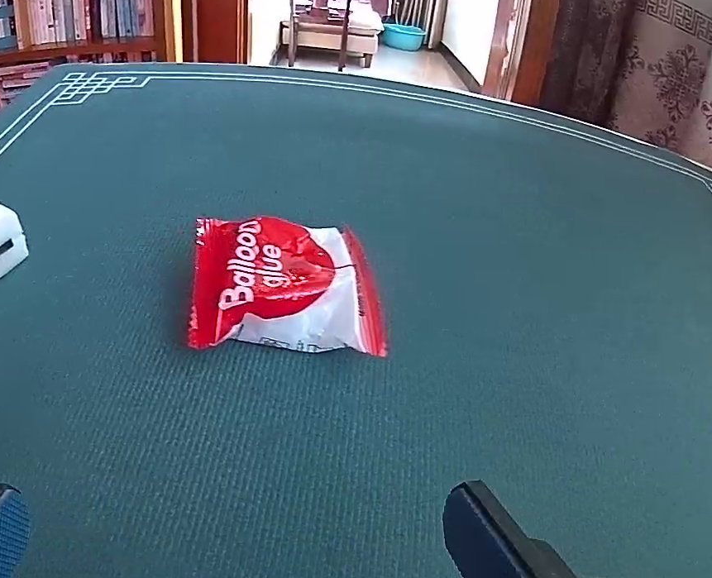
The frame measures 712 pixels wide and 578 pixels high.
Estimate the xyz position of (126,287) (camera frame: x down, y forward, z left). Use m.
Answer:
(-0.002, 0.203, 0.097)

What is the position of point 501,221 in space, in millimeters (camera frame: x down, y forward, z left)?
(-40, 291, -87)

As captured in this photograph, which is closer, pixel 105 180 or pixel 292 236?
pixel 292 236

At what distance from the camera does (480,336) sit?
218mm

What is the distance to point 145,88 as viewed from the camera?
1.214 ft

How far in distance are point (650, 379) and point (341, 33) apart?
3.213 m

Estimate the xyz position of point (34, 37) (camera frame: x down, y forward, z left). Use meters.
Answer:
(-0.729, 1.076, 0.826)

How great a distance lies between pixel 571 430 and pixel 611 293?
106 millimetres

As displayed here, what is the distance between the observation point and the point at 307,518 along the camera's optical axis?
0.145m

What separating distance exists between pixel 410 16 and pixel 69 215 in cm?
438.8

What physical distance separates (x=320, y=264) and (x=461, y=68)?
3735 millimetres

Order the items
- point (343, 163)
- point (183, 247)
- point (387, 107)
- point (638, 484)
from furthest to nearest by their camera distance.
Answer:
point (387, 107) → point (343, 163) → point (183, 247) → point (638, 484)

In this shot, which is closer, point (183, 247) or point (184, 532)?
point (184, 532)

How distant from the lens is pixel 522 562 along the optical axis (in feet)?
0.269

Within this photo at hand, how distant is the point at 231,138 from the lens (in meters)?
0.314

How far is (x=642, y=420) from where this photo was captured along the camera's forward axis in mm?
200

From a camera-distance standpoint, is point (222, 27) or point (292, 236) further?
point (222, 27)

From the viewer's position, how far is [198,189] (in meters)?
0.266

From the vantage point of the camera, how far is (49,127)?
30.8 centimetres

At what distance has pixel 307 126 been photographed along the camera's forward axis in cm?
34.2

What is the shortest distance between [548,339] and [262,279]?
0.133m

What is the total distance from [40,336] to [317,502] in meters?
0.127

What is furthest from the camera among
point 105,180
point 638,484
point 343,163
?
point 343,163
